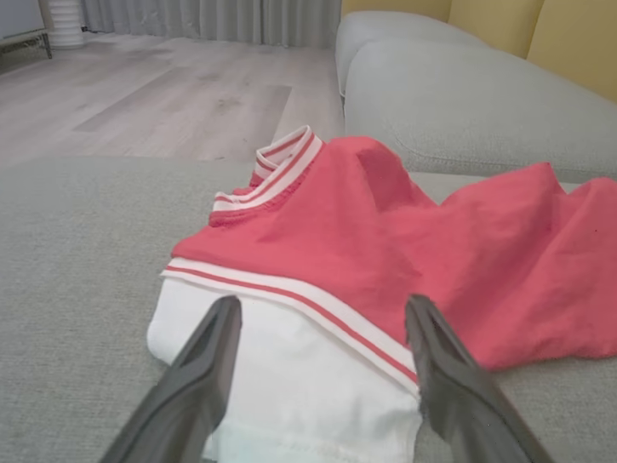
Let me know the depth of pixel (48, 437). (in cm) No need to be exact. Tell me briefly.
The z-distance from the camera to pixel (48, 437) is 16 cm.

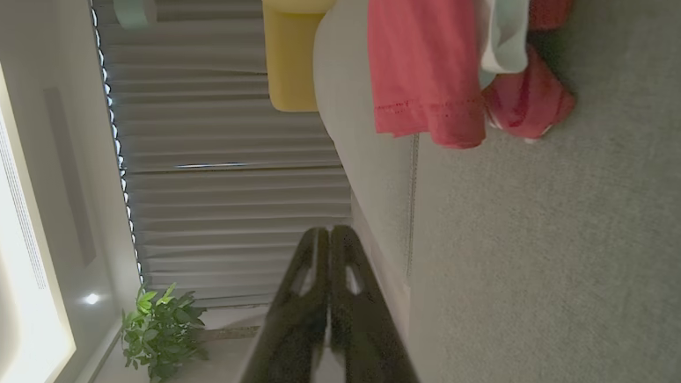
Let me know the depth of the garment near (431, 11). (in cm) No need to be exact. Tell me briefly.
The z-distance from the camera to the garment near (431, 11) is 18 cm.

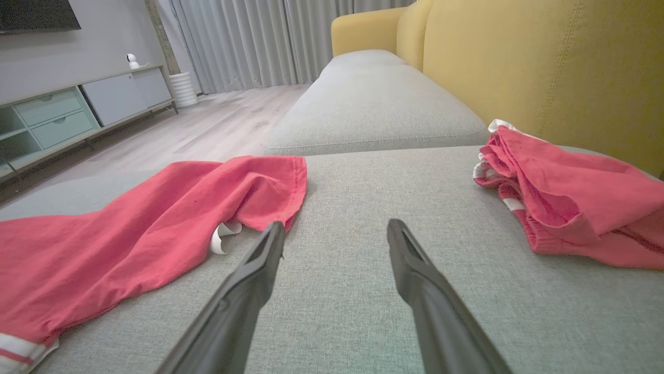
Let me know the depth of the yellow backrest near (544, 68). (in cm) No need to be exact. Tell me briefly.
The z-distance from the camera to the yellow backrest near (544, 68) is 43 cm.

